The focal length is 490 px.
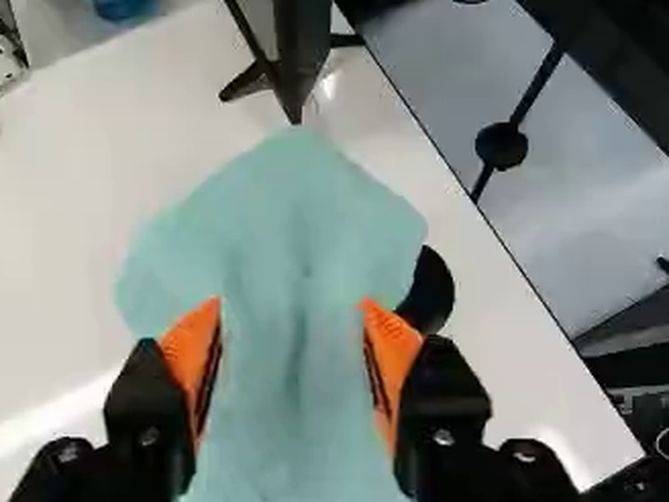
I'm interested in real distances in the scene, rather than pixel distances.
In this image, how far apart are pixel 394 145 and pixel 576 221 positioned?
0.97 m

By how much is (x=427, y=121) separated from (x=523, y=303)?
1.00m

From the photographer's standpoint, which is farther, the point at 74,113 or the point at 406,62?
the point at 406,62

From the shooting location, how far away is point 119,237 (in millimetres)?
415

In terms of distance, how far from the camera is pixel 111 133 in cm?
44.8

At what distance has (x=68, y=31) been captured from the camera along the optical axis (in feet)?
1.58

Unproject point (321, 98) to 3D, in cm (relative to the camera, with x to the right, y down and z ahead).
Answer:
(-1.3, -14.7, 46.8)

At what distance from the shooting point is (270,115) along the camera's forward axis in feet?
1.51

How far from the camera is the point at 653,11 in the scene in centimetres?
34.8

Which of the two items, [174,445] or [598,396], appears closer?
[174,445]

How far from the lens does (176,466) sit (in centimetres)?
12.3

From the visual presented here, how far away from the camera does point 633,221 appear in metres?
1.27

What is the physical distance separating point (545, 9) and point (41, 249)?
0.49 metres

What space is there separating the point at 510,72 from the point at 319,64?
3.874ft

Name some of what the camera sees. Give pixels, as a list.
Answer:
- pale green towel (296, 254)

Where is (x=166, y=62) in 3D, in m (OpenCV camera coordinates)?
(-0.172, -0.193, 0.476)

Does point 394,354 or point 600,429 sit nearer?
point 394,354

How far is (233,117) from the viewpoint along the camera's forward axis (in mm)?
458
